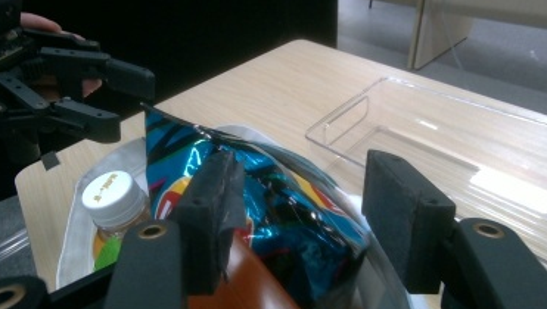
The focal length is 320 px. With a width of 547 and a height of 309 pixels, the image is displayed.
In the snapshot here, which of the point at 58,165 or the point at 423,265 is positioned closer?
the point at 423,265

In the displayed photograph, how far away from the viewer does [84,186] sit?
27.2 cm

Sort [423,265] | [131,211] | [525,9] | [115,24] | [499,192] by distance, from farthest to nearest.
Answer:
[525,9], [115,24], [499,192], [131,211], [423,265]

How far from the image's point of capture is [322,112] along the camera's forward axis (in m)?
0.497

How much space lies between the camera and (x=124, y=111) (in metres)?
1.270

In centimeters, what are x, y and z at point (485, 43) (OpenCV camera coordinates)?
(124.6, -65.4, 186.7)

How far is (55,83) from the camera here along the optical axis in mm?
264

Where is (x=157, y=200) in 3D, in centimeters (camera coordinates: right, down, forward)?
(-6.5, 2.6, 18.0)

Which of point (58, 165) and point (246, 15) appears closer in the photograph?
point (58, 165)

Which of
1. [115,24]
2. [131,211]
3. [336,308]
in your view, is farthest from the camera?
[115,24]

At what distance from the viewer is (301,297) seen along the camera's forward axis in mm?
144

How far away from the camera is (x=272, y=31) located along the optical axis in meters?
1.549

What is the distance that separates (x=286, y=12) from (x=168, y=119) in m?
1.487

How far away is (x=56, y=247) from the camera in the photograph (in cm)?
36.8

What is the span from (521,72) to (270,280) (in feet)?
6.537

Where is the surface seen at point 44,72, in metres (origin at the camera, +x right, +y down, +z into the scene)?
(-0.181, -0.065, 0.251)

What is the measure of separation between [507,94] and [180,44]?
1491 millimetres

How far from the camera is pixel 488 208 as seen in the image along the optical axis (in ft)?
1.099

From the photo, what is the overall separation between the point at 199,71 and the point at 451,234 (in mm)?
1444

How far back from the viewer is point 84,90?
0.275m

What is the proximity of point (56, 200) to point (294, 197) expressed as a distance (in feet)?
1.372

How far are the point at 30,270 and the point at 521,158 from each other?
142.4cm

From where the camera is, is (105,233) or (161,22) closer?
(105,233)
